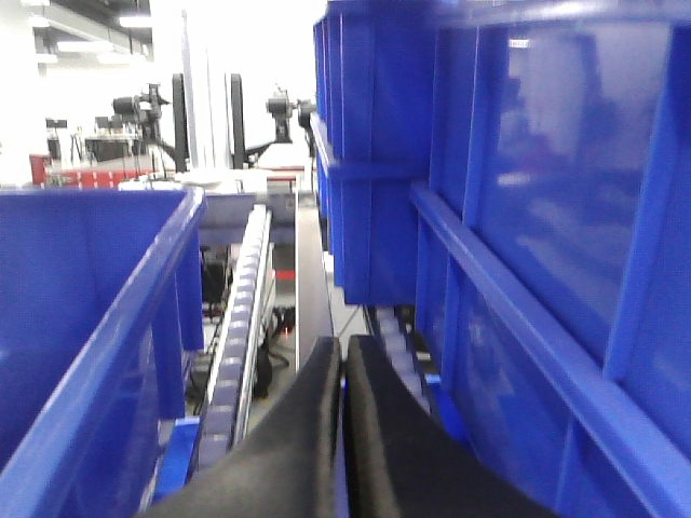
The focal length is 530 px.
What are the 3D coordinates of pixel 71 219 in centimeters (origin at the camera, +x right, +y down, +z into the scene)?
(-25.2, -2.1, 49.8)

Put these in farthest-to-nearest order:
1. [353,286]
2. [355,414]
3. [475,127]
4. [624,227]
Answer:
[353,286] > [475,127] > [624,227] > [355,414]

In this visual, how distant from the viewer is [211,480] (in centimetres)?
6.5

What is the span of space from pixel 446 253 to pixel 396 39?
0.22m

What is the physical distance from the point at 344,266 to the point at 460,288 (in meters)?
0.20

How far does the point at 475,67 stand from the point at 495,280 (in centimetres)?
14.8

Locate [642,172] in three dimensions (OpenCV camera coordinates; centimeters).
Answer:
(11.6, -2.7, 21.0)

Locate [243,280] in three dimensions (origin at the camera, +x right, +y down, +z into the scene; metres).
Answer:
(-0.136, 0.052, 0.723)

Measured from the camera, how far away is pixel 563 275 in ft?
0.92

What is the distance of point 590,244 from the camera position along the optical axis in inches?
10.00

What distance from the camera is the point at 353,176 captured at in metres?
0.55

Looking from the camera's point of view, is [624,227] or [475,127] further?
[475,127]

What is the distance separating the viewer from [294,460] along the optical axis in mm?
71

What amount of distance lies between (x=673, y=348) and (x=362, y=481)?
0.17 m

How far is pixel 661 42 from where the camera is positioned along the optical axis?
7.76 inches

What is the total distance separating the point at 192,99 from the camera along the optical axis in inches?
86.47

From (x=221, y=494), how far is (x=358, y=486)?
0.072ft

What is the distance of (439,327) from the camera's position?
0.50 m

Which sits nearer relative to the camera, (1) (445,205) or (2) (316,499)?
(2) (316,499)

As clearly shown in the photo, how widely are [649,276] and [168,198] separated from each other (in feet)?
1.34

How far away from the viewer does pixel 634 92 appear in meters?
0.21

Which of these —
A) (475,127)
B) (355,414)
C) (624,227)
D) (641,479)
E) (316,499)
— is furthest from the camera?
(475,127)
